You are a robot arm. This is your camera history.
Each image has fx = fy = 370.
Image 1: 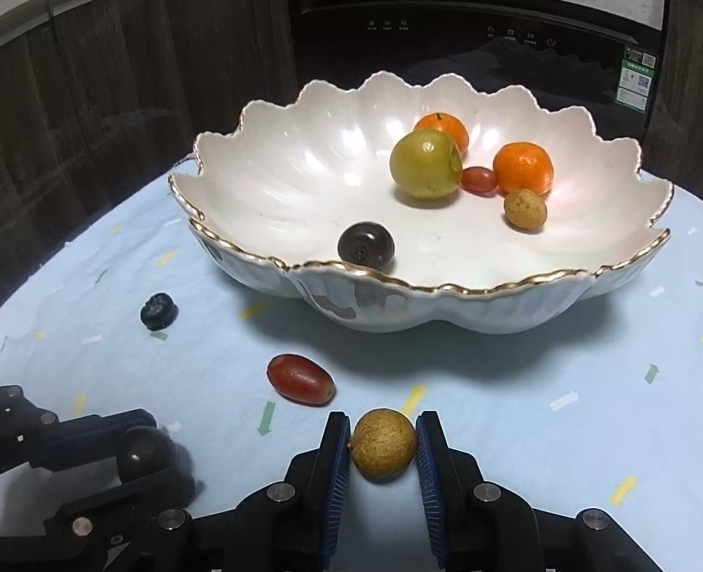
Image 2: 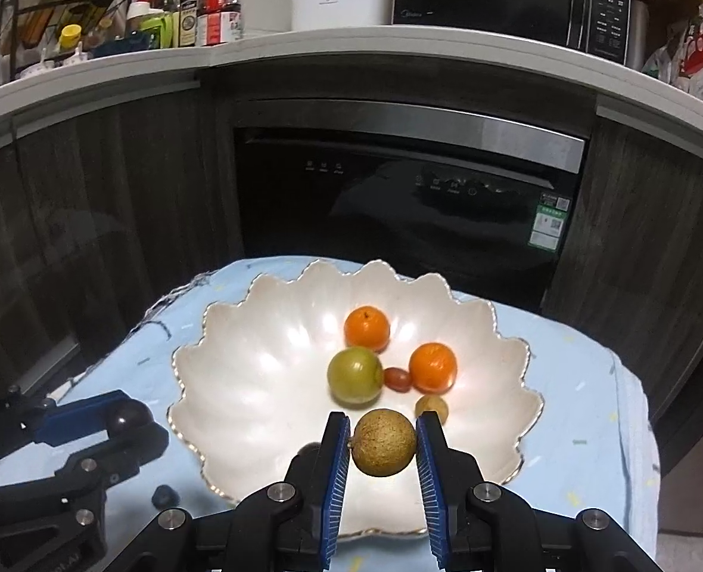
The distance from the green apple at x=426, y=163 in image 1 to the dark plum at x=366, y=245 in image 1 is 7 centimeters.
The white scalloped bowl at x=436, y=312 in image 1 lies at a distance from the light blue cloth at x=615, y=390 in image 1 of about 10 centimeters.
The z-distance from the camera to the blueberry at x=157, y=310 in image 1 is 18 centimeters.
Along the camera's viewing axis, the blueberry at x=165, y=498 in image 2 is 21 centimeters out.
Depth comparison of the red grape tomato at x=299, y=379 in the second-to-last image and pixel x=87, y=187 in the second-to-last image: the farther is pixel x=87, y=187 in the second-to-last image.
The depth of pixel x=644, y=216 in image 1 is 13 centimeters.
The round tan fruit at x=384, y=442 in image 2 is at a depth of 10 centimeters.
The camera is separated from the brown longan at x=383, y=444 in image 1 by 11 centimeters.
